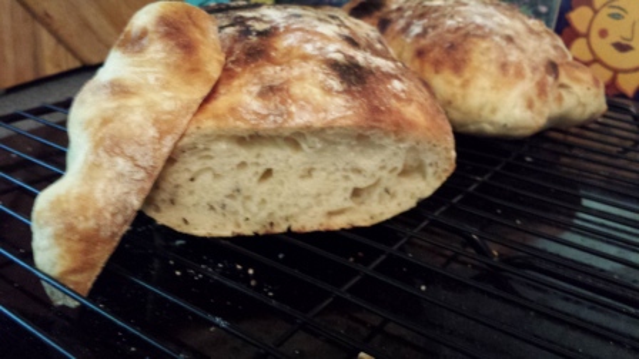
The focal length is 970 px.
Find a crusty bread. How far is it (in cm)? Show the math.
Position in the image: (303, 133)
Edge pixels: (149, 195), (428, 96)
Apparent size = √((428 − 149)² + (195 − 96)²) = 296 px
Real size ≈ 13.5 cm
Depth = focal length × real size ÷ apparent size = 970 × 13.5 ÷ 296 = 44.2 cm
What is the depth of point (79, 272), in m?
0.39
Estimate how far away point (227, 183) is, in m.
0.44
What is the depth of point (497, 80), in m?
0.52
